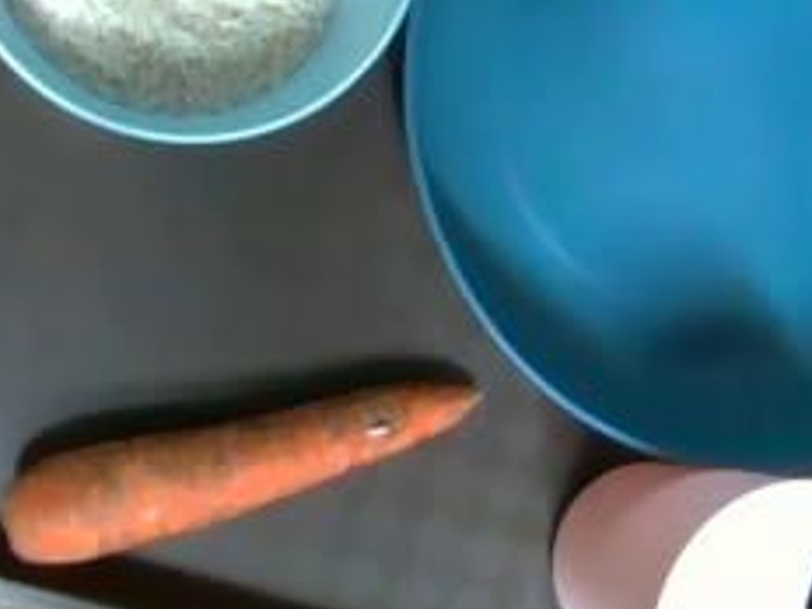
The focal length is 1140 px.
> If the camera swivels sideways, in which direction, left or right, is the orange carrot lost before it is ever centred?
right
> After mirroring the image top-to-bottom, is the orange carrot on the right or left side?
left
